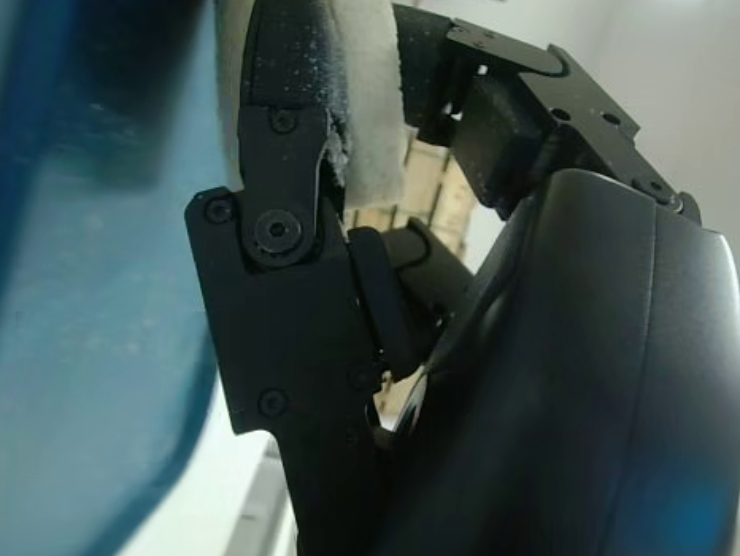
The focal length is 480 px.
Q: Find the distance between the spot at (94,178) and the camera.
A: 127 millimetres
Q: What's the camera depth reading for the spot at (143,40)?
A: 127 millimetres
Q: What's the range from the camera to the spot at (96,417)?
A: 167 millimetres
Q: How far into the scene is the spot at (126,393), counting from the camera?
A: 185 millimetres
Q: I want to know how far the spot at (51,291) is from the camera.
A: 124 millimetres
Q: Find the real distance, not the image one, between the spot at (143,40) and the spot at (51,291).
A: 68 millimetres
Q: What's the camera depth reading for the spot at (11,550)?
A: 136 millimetres
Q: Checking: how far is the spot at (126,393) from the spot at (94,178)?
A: 92 millimetres
